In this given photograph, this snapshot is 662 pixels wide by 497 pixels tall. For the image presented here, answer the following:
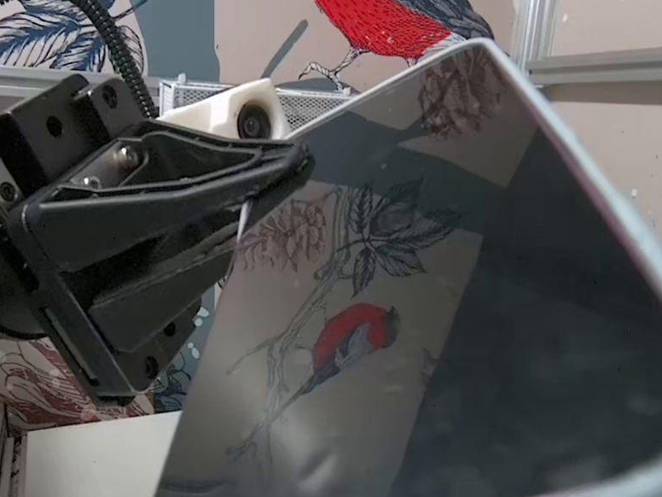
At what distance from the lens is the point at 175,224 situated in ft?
0.525

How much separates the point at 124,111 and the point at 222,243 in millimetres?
68

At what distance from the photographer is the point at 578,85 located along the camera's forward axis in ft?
2.741

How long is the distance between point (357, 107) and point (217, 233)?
0.057 metres

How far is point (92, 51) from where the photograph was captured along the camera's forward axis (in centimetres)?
63.4

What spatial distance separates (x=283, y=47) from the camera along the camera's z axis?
2.420ft

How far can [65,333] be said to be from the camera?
0.179 m

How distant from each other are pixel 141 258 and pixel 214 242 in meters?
0.026

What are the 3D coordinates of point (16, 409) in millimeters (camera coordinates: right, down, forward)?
(-393, 188, 666)

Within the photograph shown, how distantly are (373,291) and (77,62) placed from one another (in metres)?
0.627

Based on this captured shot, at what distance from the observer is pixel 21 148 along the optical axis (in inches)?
6.93

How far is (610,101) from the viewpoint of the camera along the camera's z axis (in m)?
0.797

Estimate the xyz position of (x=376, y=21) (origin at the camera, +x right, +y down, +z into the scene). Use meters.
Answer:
(0.054, -0.277, 0.788)

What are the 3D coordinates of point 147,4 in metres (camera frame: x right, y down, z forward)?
(-0.213, -0.259, 0.655)

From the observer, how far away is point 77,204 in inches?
6.25

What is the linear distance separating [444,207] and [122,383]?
4.80 inches

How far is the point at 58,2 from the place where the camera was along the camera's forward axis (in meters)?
0.611

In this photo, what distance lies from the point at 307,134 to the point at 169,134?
47mm
